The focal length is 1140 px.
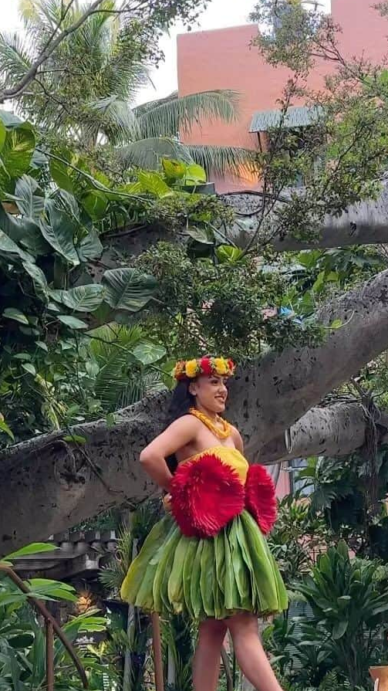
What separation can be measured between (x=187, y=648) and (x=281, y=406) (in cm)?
296

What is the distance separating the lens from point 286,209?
6282mm

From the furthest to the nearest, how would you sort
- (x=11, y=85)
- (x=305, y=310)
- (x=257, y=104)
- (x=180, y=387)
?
1. (x=257, y=104)
2. (x=11, y=85)
3. (x=305, y=310)
4. (x=180, y=387)

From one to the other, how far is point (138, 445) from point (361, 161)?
6.64 feet

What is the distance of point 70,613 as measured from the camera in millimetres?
15048

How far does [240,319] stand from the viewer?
19.4ft

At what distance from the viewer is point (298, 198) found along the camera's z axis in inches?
247

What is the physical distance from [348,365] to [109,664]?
3998 millimetres

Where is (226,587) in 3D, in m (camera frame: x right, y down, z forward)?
(0.11, 0.80, 3.75)

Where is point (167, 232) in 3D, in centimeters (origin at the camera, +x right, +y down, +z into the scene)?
(-14, -60, 608)

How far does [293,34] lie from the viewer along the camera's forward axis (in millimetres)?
8972

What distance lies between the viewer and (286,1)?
9872mm

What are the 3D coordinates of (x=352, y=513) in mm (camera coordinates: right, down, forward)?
(1764, 1857, 12633)

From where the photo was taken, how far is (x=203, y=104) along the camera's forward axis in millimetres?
18297

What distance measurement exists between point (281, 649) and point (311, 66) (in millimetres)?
6246

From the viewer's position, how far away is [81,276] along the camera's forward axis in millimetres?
5701

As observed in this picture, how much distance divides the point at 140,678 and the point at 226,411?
3.06 meters

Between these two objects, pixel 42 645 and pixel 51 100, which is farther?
pixel 51 100

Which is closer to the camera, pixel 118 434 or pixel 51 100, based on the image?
pixel 118 434

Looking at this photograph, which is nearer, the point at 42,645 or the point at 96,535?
the point at 42,645

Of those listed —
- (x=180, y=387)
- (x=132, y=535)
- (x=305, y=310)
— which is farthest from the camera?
(x=132, y=535)

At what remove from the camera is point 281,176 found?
6.26 meters

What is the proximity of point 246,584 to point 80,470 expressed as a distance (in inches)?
111
